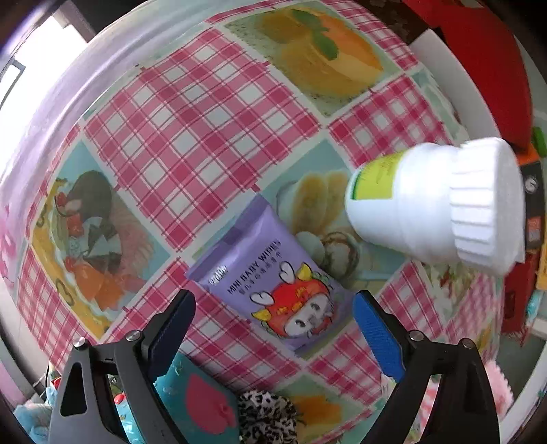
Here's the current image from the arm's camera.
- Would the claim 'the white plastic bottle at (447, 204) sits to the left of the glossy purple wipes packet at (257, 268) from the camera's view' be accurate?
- no
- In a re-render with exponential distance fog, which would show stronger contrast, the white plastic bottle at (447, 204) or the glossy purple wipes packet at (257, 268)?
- the white plastic bottle
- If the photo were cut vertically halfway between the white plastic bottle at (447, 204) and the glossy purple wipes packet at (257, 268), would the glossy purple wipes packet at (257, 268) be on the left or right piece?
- left
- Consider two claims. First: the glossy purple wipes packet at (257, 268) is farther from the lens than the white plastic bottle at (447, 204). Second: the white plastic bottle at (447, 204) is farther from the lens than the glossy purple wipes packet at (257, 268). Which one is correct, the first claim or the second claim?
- the first claim
